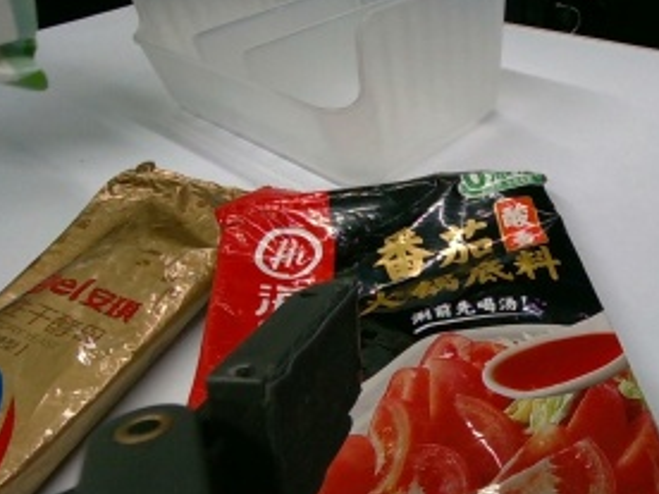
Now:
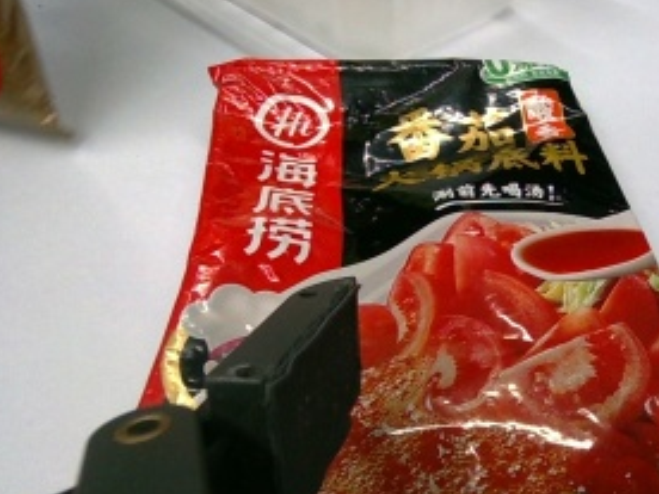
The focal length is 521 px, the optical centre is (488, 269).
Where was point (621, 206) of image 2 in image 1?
[595, 309]
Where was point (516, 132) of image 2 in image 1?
[495, 242]
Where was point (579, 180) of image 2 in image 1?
[552, 286]
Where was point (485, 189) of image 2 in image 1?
[461, 307]
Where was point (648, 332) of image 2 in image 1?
[615, 446]
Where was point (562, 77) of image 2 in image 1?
[535, 182]
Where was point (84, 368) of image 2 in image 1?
out of view
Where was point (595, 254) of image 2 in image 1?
[565, 364]
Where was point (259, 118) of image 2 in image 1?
[258, 253]
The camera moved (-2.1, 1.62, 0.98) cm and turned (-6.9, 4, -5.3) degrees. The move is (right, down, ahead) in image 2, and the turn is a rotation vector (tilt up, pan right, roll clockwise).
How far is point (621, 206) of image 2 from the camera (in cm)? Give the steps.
Match in image 1: (595, 309)
Lens distortion: small
Without the rotation = (595, 309) rotated by (6.9, -4, 5.3) degrees = (556, 254)
Parallax in x = 556 - 621 = -65 px
Pixels from centre = 556 - 488 = 68 px
Depth = (focal length * move right - pixels from centre * move ahead) / parallax = (521 * (-2.1) - 68 * 0.98) / (-65) = (-1094.1 - 66.64) / (-65) = -1160.74 / (-65) = 17.9 cm
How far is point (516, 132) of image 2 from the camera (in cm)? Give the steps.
Match in image 1: (495, 242)
Lens distortion: small
Without the rotation = (495, 242) rotated by (6.9, -4, 5.3) degrees = (464, 177)
Parallax in x = 464 - 516 = -52 px
Pixels from centre = 464 - 488 = -24 px
Depth = (focal length * move right - pixels from centre * move ahead) / parallax = (521 * (-2.1) - (-24) * 0.98) / (-52) = (-1094.1 - (-23.52)) / (-52) = -1070.58 / (-52) = 20.6 cm
